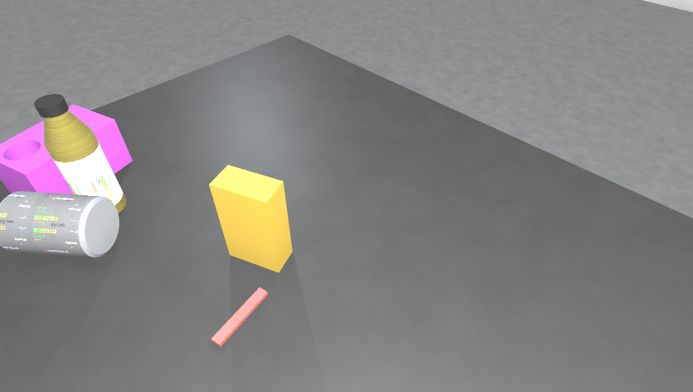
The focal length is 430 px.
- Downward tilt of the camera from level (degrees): 44 degrees
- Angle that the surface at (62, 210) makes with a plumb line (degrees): 76 degrees
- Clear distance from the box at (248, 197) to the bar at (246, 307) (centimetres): 3 cm
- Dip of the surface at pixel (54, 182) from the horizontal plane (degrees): 90 degrees
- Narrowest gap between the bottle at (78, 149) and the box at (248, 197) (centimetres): 18 cm
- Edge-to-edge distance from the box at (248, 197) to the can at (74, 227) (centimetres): 15 cm
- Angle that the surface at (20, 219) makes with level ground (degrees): 36 degrees
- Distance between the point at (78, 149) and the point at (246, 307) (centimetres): 27 cm
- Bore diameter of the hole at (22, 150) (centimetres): 4 cm
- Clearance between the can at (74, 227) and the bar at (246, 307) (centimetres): 19 cm
